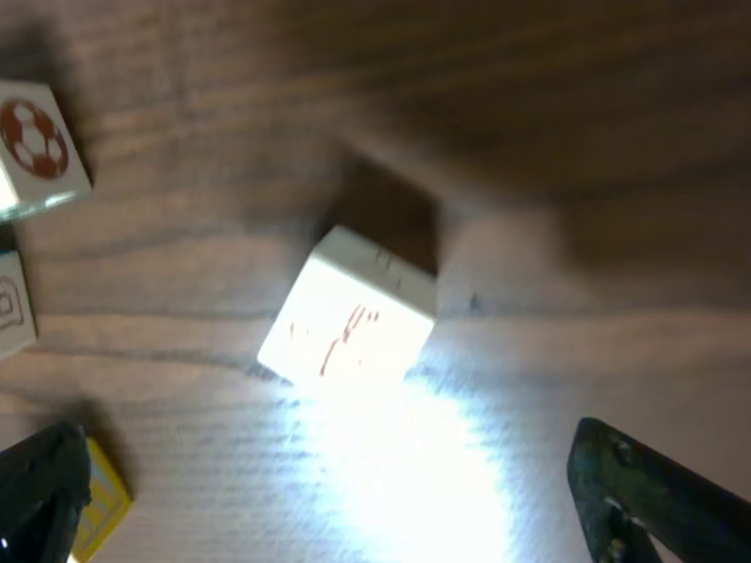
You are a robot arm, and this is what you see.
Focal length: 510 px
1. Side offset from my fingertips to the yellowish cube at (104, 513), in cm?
7.2 centimeters left.
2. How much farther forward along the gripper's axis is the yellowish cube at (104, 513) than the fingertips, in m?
0.048 meters.
